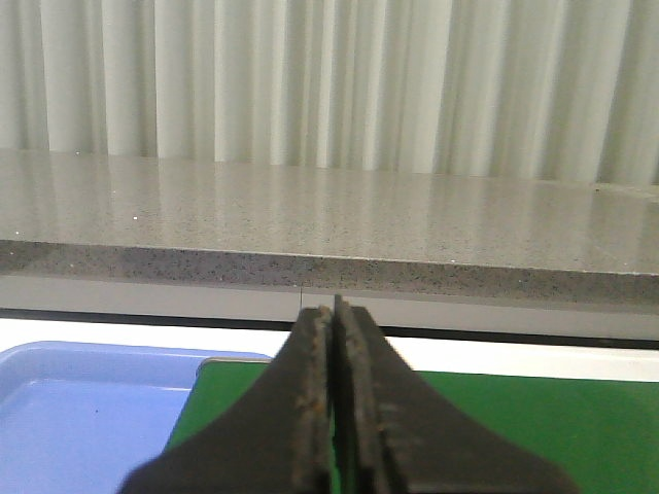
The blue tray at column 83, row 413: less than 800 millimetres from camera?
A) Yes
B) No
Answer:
A) Yes
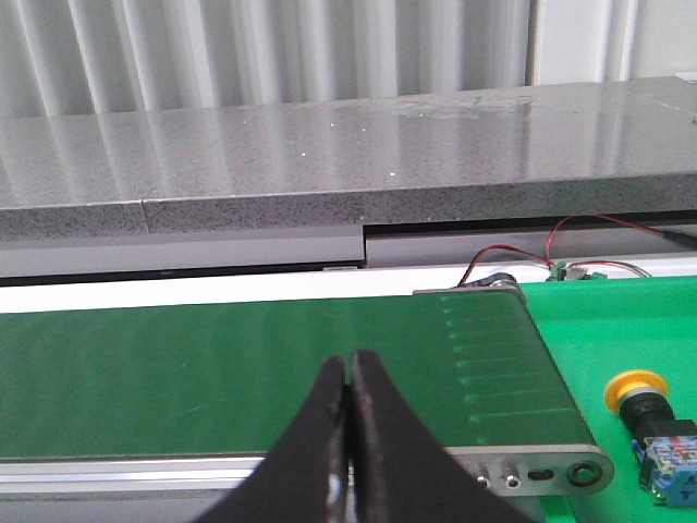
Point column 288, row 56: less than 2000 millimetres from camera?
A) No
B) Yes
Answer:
B) Yes
